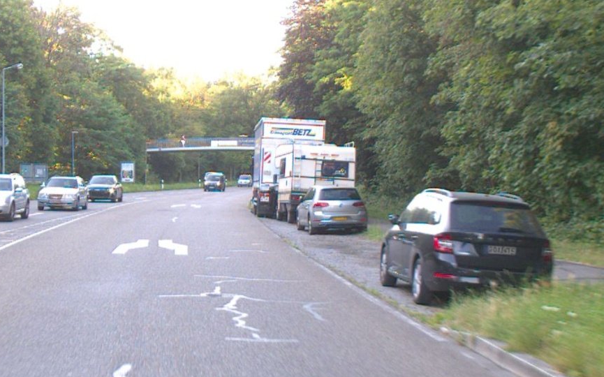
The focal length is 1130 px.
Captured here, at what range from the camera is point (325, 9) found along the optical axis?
56052mm

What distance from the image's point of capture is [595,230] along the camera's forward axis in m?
25.5

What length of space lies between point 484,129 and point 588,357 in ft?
82.6

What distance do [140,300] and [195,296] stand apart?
0.84 m

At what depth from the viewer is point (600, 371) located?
8.21 m

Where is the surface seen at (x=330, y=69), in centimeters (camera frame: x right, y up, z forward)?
(141, 564, 5652)

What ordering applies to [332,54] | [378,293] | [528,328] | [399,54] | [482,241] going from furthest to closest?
[332,54], [399,54], [378,293], [482,241], [528,328]

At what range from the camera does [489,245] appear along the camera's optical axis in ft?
46.8

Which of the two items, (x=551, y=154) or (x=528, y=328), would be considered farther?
(x=551, y=154)

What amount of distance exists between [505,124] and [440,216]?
17.4 meters

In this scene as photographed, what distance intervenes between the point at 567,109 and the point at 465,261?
12801 mm

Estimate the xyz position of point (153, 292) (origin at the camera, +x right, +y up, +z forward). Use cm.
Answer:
(-196, -132, 1487)

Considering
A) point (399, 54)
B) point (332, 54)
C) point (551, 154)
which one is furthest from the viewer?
point (332, 54)

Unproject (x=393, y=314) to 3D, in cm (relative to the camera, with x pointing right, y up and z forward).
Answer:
(103, -137, 1311)

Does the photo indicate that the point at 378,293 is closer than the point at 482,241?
No

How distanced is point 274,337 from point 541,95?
19136 mm

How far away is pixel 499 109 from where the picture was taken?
3203 centimetres

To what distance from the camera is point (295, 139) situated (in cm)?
4012

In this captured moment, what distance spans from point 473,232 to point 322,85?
4858cm

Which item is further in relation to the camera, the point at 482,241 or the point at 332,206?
the point at 332,206

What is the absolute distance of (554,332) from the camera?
9794 mm

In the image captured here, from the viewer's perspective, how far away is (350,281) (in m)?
17.4

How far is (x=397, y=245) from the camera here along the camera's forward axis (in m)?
16.7
